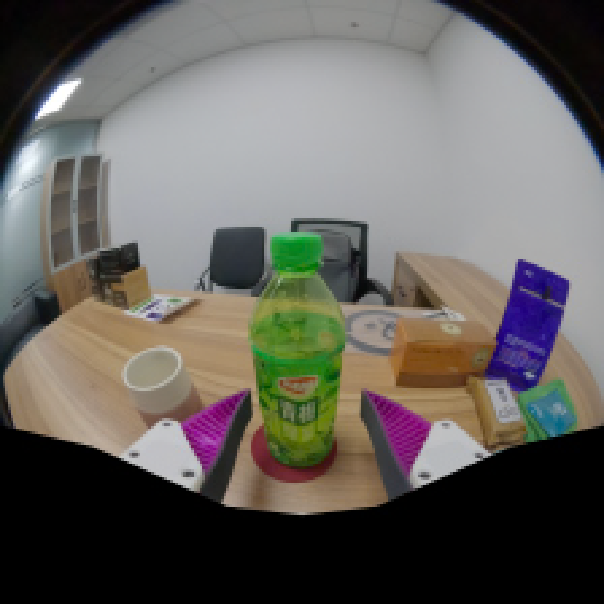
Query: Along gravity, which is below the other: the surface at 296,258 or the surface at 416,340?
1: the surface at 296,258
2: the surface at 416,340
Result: 2
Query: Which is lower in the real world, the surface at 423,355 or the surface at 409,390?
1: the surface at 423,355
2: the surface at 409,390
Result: 2
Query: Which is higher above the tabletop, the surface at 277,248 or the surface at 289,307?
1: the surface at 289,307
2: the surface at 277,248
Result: 2
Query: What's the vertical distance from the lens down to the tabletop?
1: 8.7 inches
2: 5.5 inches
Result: 1
